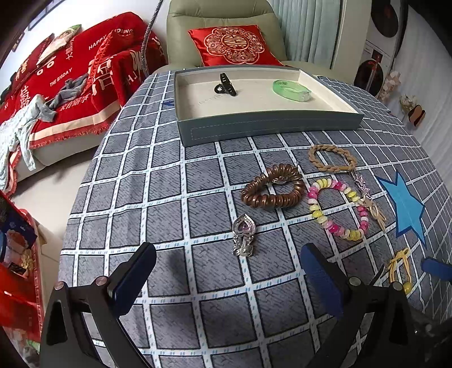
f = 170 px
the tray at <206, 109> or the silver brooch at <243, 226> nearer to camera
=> the silver brooch
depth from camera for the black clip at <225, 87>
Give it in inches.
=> ~9.8 inches
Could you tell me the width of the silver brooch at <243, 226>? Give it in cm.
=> ~1.5 centimetres
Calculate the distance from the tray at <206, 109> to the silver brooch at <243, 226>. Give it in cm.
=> ~18.3 centimetres
